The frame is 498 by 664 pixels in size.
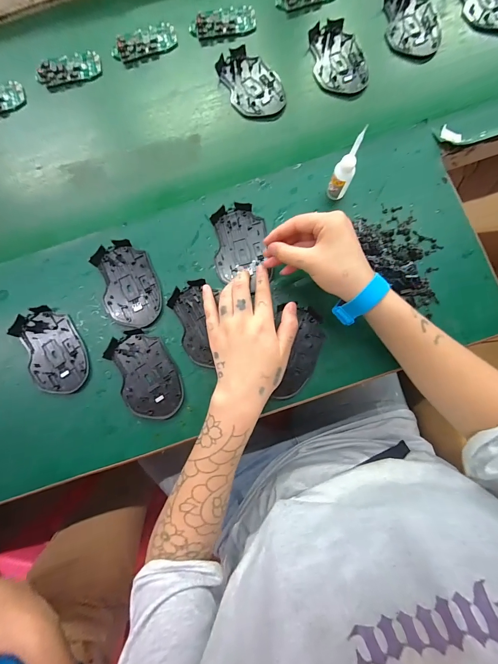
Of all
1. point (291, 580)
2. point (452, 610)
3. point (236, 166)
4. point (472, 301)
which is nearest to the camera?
point (452, 610)

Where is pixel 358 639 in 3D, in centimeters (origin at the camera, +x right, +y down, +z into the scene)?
(6.6, 18.5, 17.9)

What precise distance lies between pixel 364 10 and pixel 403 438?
0.65m

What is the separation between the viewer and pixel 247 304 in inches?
12.90

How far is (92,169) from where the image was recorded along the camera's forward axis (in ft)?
1.42

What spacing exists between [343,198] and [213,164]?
185 mm

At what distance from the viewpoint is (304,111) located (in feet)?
1.39

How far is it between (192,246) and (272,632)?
0.38 metres

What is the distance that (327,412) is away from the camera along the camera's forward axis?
509mm

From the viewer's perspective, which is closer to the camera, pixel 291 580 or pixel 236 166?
pixel 291 580

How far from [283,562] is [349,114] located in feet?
1.75

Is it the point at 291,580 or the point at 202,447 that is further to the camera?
the point at 202,447

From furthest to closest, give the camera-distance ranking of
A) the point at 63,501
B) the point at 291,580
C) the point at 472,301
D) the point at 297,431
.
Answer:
the point at 63,501 > the point at 297,431 > the point at 472,301 > the point at 291,580

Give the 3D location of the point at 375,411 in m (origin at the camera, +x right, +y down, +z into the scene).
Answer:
(0.209, 0.131, 0.493)

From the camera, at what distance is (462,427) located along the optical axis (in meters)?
0.33

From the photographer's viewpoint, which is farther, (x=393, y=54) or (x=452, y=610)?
(x=393, y=54)

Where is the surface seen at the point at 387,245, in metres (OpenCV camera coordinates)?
(0.179, -0.111, 0.384)

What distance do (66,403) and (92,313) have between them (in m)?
0.12

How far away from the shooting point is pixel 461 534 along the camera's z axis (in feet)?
0.71

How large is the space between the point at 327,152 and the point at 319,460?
16.74 inches

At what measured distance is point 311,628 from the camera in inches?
7.60

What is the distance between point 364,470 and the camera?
38.0cm

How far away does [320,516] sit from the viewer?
290 millimetres
